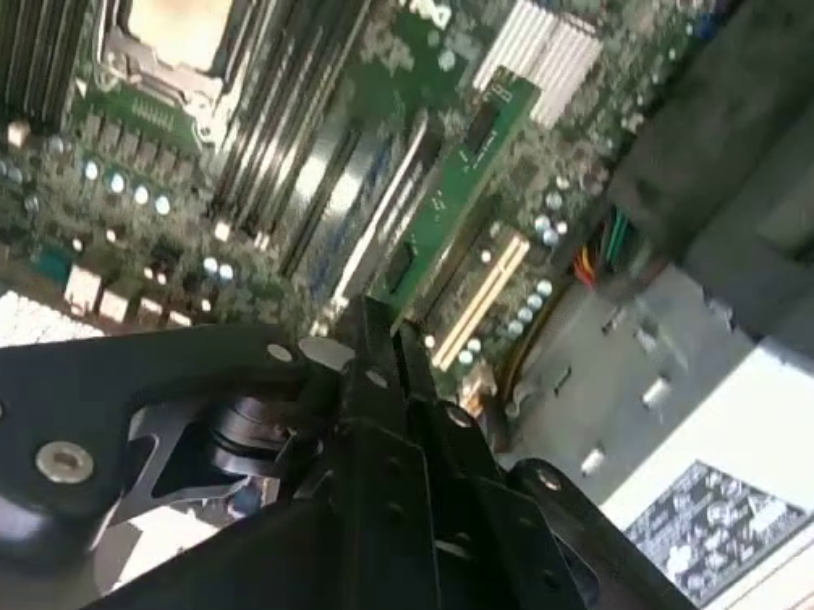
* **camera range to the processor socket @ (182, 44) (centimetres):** 30.2
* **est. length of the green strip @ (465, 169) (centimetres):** 6.3
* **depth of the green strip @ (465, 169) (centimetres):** 16.1
